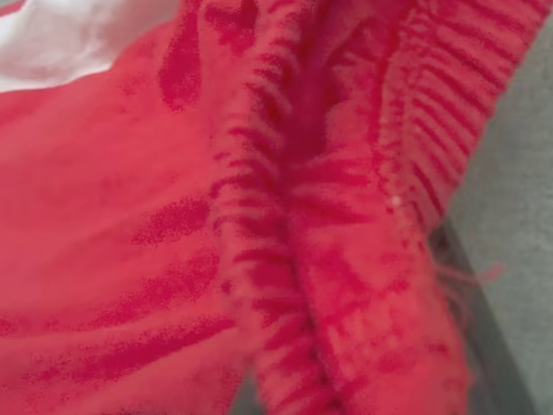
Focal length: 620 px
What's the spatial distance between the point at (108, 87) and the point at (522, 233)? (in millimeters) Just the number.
109
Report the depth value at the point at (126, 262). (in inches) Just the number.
5.1
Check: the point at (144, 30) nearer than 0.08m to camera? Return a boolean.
False
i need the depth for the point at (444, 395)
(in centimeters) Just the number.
6.3
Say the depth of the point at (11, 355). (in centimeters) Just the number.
12.8
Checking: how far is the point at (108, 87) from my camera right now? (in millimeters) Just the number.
162
